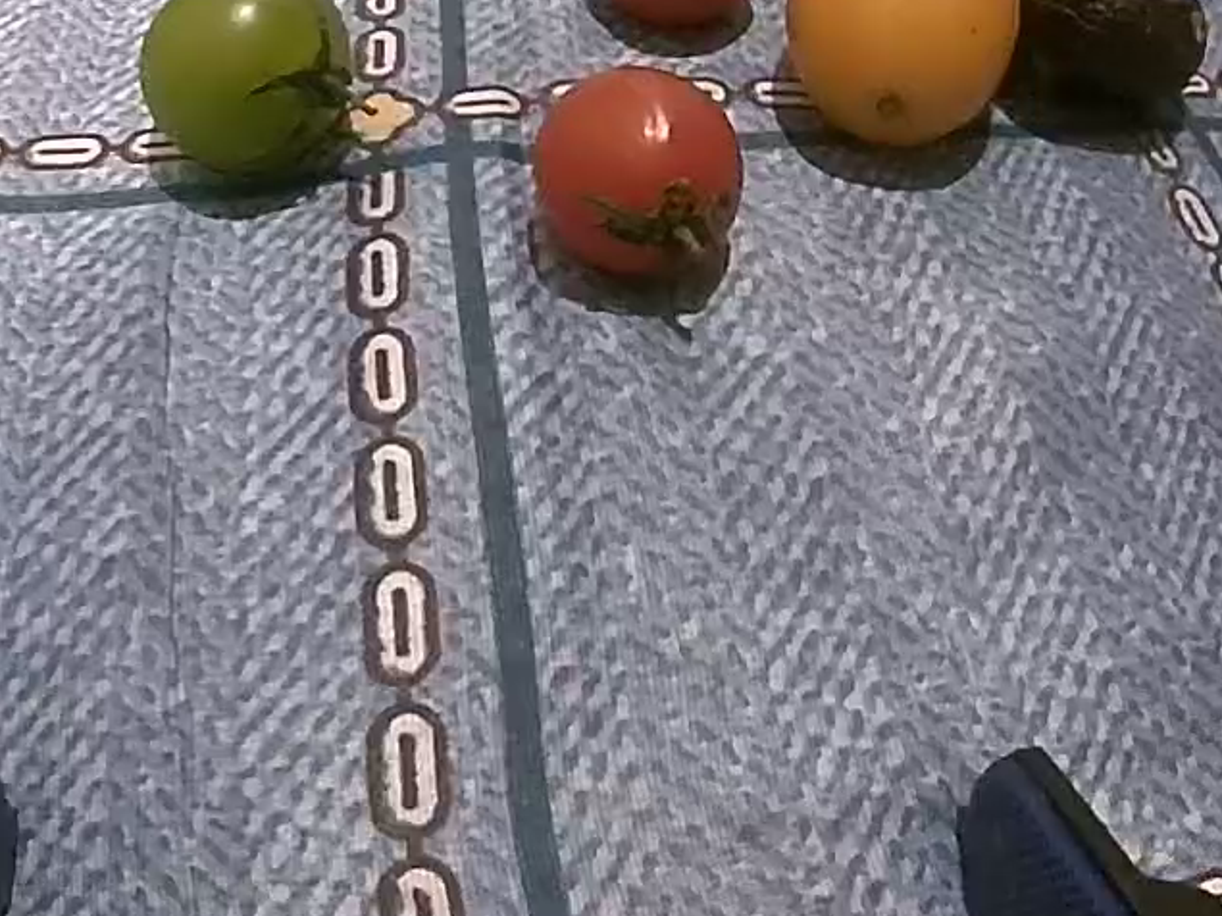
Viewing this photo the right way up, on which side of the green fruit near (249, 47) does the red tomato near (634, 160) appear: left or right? right
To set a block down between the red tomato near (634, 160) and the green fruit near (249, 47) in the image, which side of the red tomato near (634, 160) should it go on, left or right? left
